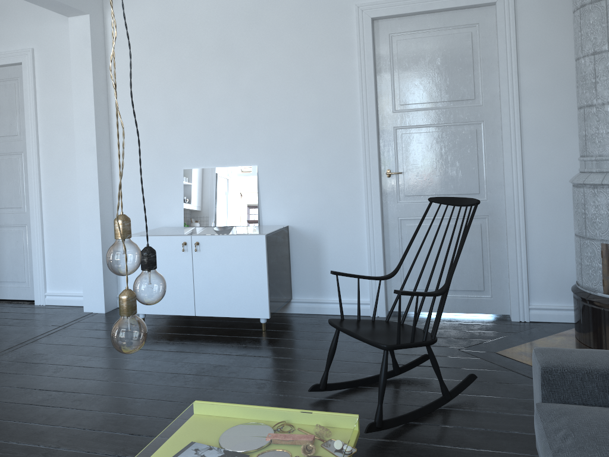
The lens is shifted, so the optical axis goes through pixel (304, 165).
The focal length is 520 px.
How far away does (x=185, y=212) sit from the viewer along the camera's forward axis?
15.0 feet

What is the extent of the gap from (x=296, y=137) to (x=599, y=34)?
88.6 inches

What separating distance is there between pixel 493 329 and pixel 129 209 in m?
3.22

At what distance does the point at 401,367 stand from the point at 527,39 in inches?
97.3

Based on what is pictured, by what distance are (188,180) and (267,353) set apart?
177 centimetres

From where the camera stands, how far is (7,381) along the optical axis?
10.5 feet

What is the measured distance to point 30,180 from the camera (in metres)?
5.05

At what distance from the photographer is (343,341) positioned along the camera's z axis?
3604 mm

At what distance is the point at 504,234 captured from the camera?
3933mm

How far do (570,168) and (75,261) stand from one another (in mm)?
4340

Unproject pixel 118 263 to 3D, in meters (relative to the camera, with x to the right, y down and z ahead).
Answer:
(-0.39, 0.21, 1.11)

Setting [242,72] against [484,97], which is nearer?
[484,97]

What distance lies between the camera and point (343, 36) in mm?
4195

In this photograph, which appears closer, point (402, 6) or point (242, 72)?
point (402, 6)

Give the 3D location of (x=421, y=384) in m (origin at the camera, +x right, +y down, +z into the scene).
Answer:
(0.64, 1.19, 2.87)

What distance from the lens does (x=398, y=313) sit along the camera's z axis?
94.7 inches

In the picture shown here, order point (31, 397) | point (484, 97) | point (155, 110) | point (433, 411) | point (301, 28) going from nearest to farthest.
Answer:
point (433, 411) → point (31, 397) → point (484, 97) → point (301, 28) → point (155, 110)

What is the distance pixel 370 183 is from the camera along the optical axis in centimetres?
413

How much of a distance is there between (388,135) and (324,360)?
1786mm

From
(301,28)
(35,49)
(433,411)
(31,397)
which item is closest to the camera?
(433,411)

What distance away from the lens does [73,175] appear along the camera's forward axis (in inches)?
195

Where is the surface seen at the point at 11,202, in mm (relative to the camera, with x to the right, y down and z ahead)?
(-2928, 365, 5224)
